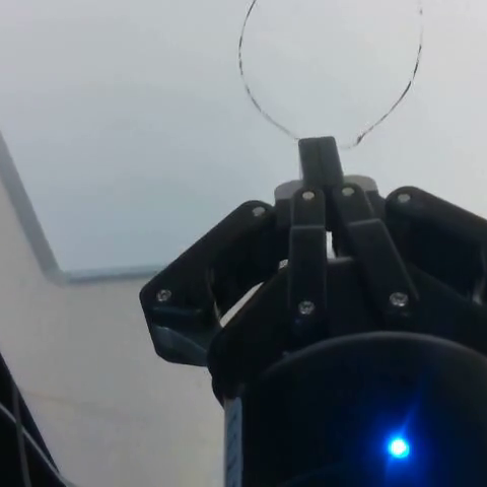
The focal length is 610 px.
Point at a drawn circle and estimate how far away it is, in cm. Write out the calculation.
Pixel: (330, 71)
Endpoints: (240, 74), (415, 74)
Size in the image = 415 - 240 = 175 px
Physical size ~ 13.3 cm
Distance from the camera = focal length * physical size / size in the image = 610 * 13.3 / 175 = 46.4 cm
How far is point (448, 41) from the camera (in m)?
0.46
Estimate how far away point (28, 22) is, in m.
0.47
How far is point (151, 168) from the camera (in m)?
0.54
